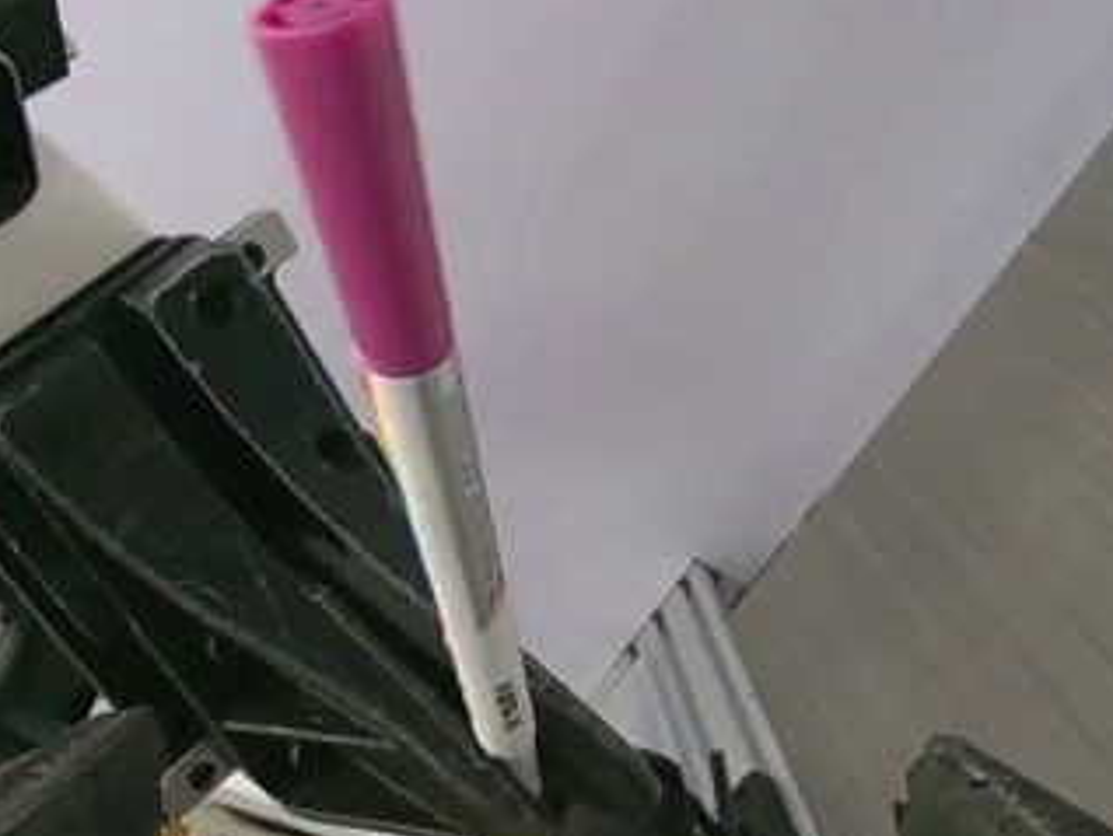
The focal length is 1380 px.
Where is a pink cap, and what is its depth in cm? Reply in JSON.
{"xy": [323, 36], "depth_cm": 10.9}
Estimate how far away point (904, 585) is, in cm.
68.0
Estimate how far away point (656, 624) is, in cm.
89.5
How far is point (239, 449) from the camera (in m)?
0.24
